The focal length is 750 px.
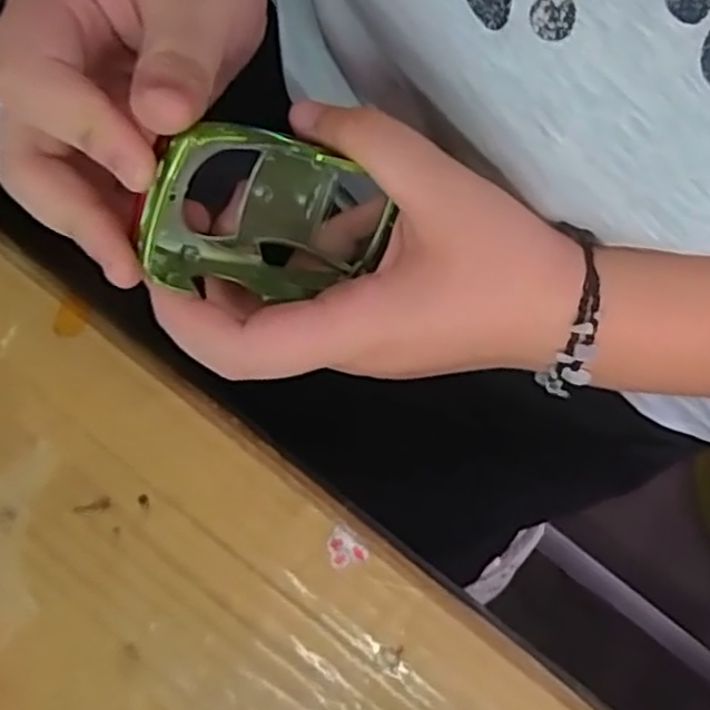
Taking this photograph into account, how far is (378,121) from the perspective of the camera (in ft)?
0.777

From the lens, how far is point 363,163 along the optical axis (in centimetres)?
23.8

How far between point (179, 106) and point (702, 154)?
15.0 centimetres

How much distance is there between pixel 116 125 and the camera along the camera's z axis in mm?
220

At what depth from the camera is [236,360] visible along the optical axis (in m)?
0.239

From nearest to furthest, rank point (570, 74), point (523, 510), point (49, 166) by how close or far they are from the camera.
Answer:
point (570, 74) < point (49, 166) < point (523, 510)

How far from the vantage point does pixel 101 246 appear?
0.779 feet

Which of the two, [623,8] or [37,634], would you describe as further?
[37,634]

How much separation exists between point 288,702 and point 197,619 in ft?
0.118

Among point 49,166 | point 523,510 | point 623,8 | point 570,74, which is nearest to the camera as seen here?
point 623,8

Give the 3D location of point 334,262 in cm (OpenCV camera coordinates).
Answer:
(-0.6, -3.8, 29.9)

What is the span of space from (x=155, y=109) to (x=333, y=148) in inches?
2.22

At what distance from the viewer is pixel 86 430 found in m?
0.262

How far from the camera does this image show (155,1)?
0.233 metres

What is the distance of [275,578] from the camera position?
24.6 centimetres

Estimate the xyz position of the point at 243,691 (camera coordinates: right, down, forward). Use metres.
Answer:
(-0.028, 0.094, 0.244)

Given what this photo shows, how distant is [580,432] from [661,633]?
426mm

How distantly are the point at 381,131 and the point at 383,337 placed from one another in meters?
0.066

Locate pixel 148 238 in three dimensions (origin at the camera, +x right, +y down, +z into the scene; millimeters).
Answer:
(-57, -35, 230)

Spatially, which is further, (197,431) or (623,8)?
(197,431)

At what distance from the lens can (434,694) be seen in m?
0.237

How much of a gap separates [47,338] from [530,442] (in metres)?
0.282
